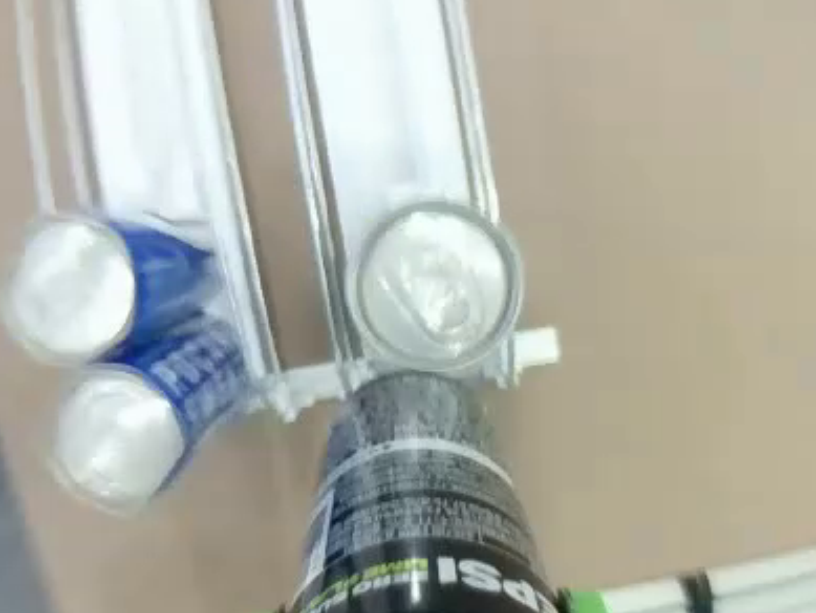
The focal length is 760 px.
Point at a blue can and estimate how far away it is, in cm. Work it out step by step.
Position in the image: (139, 410)
Opposite edges: (102, 363), (194, 450)
Span in pixels = sqrt((194 - 102)^2 + (450 - 363)^2) = 127 px
True span ≈ 4.4 cm
Distance = focal length * true span / span in pixels = 760 * 4.4 / 127 = 26.3 cm
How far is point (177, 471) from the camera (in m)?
0.263
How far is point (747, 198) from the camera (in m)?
0.364
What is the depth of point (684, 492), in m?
0.408
